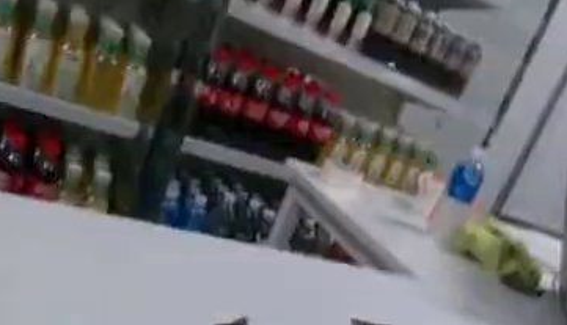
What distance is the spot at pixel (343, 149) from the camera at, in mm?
about 1540mm

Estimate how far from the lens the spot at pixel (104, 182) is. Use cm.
about 127.2cm

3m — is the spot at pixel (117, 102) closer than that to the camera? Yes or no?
yes

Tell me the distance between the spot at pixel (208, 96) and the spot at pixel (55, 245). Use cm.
about 91.3cm

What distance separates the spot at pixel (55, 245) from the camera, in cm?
about 43.7cm

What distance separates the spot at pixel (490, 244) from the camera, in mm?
about 1005mm

